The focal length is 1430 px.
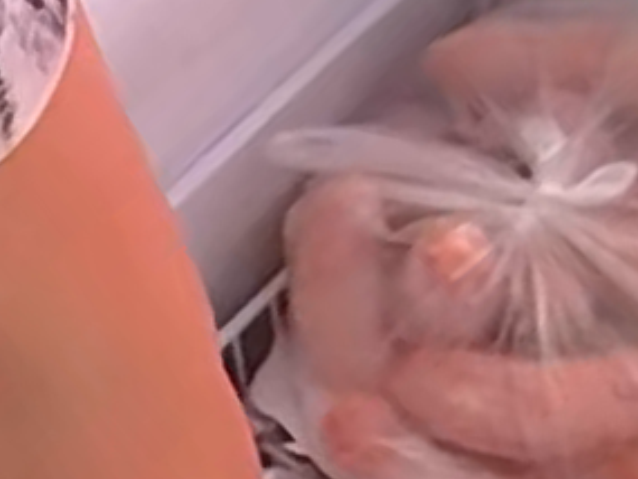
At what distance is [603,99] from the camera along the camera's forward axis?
0.629 metres

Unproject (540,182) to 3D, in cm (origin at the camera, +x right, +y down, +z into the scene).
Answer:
(9.1, -2.3, 59.5)

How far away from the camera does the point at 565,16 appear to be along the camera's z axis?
0.644 meters

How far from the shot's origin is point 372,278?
61.8 cm

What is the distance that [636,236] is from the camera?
587 mm

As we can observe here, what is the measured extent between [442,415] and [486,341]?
35 millimetres

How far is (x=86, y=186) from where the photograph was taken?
27.0 centimetres

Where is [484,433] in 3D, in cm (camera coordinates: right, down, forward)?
(6.6, 7.8, 57.3)

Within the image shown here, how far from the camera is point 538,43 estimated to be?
64.1cm

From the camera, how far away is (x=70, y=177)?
0.879 ft

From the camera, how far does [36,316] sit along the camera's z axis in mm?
270

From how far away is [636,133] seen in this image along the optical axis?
62.6 centimetres

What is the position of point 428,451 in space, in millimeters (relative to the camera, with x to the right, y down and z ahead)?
(45, 87, 588)
